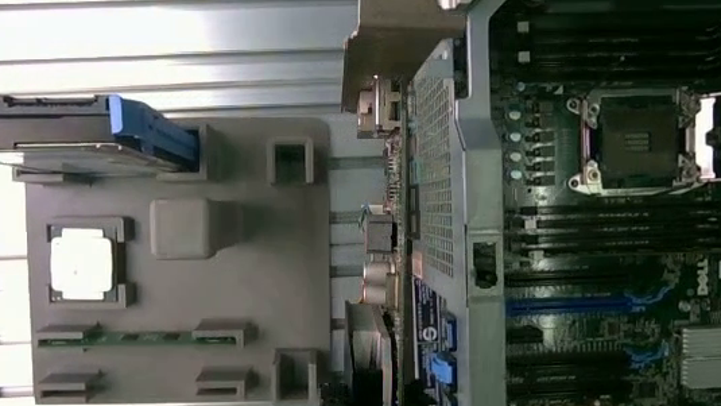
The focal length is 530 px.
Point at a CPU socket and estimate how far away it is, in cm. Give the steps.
Pixel: (639, 140)
Endpoints: (582, 143), (698, 141)
Size in pixels = sqrt((698 - 582)^2 + (143 - 141)^2) = 116 px
Physical size: about 8.3 cm
Distance = focal length * physical size / size in pixels = 530 * 8.3 / 116 = 37.9 cm
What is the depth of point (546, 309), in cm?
38.2
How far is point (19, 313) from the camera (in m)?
0.392
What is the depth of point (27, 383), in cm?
39.5
